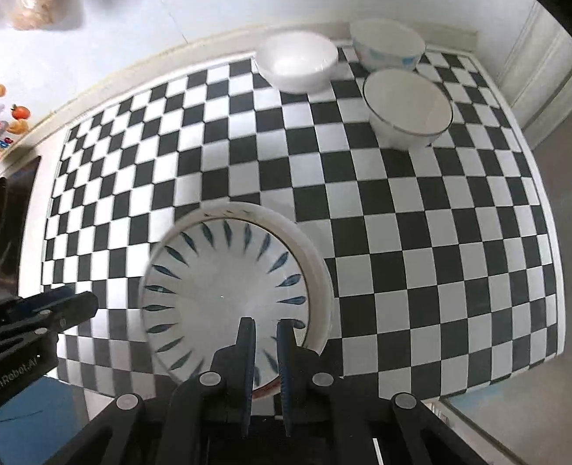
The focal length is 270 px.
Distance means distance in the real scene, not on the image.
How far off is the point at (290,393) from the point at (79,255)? 39.7 centimetres
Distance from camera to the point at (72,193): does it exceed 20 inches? no
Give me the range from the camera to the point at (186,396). 6.2 centimetres
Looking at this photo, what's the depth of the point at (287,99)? 34.4 centimetres
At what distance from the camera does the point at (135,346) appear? 27.3 centimetres
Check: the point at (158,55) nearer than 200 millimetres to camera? no
